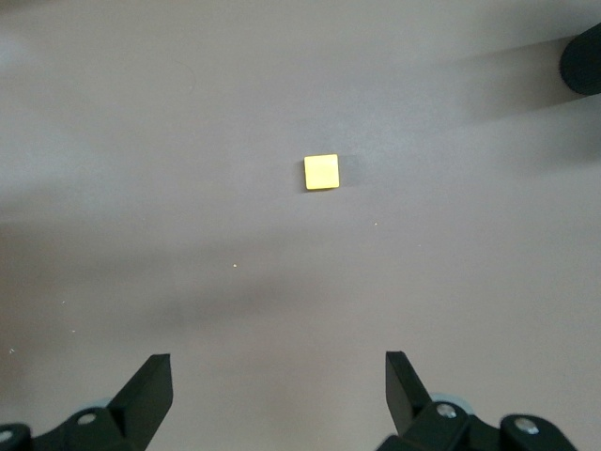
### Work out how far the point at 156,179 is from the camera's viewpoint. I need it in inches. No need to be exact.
around 24 inches

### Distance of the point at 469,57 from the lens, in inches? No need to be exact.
around 22 inches

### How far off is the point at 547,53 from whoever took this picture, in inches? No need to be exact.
around 22 inches

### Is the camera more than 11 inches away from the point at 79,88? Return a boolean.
true

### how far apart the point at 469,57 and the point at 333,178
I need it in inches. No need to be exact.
around 11 inches

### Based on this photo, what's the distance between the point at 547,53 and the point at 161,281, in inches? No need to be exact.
around 29 inches

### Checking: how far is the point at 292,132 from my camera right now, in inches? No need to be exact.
around 23 inches

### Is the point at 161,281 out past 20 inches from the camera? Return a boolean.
true

